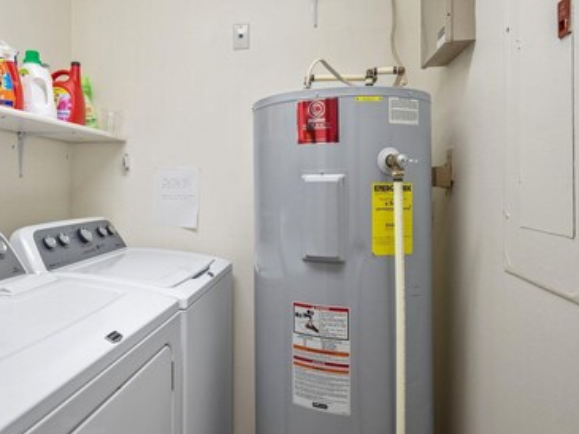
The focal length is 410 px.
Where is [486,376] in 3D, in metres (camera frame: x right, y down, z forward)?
(0.56, 0.47, 1.41)

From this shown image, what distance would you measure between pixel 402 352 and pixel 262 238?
0.54 metres

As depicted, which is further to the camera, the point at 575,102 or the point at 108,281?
the point at 108,281

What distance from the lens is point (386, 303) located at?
137cm

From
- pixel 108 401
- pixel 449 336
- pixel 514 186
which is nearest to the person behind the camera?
pixel 108 401

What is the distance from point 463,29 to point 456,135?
1.21 ft

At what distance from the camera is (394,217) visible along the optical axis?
4.28ft

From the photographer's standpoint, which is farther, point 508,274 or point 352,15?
point 352,15

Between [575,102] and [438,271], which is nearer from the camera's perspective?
[575,102]

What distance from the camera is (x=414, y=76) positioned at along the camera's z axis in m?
1.97

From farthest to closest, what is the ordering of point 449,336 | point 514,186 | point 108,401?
point 449,336 > point 514,186 > point 108,401

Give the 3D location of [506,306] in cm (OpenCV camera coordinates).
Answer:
(56, 23, 127)

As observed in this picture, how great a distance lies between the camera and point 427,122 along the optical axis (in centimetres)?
141

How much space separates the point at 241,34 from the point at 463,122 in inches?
42.3

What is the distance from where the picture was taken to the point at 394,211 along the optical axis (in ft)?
4.25

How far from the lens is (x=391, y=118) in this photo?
1.33m

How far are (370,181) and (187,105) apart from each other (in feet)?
3.59

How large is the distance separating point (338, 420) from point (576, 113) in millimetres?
1043

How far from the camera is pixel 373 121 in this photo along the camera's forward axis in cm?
131

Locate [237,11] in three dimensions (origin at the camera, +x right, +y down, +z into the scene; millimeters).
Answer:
(-266, -1017, 1946)

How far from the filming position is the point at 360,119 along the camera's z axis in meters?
1.30

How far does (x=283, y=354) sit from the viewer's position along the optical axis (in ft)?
4.69

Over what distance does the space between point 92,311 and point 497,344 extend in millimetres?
1115
